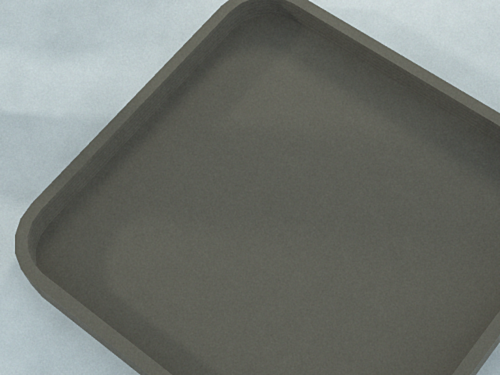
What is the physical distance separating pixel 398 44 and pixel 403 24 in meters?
0.01

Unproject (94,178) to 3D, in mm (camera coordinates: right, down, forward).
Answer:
(-89, -5, 632)

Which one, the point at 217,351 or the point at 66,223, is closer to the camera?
the point at 217,351

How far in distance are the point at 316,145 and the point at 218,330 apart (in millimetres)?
123

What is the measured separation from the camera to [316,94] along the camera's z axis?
64.5 centimetres

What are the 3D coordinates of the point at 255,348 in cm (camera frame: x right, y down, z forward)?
(0.3, 8.4, 57.7)

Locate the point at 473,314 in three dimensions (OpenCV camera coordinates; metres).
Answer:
(0.116, 0.066, 0.575)

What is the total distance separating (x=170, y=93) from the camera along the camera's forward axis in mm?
653

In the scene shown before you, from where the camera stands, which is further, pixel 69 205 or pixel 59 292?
pixel 69 205

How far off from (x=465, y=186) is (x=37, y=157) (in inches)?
9.69

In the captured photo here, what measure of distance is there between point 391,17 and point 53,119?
0.21 m

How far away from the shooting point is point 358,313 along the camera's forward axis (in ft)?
1.91

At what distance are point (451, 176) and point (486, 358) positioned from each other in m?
0.11

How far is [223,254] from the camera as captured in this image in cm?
60.3

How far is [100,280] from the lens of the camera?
23.70 inches

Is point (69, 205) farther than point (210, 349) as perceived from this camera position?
Yes

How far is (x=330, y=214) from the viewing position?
0.61 m

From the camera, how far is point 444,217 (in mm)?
602

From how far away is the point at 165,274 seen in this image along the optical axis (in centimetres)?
60.0

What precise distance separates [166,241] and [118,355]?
7.0 centimetres

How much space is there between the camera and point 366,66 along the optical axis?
652 millimetres
